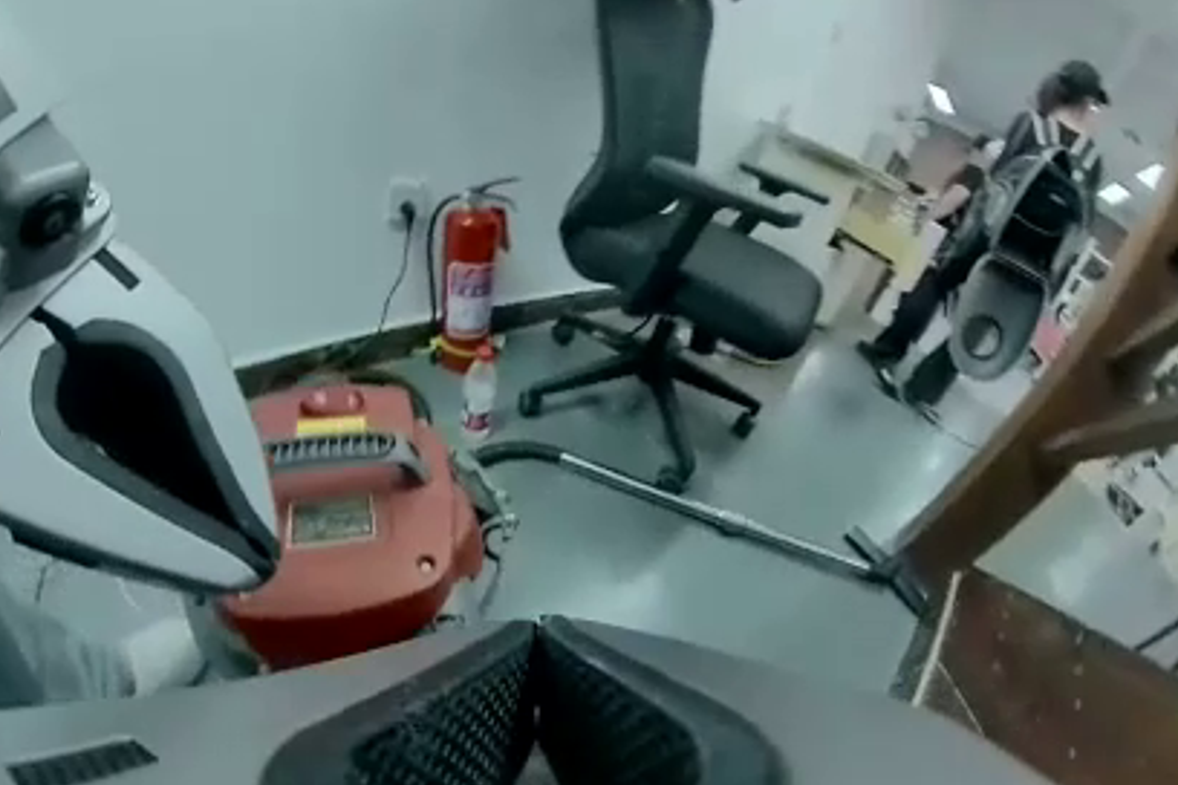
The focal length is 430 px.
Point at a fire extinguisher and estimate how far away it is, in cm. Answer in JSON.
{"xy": [480, 212], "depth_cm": 95.2}
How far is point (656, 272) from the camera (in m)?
0.74
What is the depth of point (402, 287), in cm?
106.2
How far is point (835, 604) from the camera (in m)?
0.81
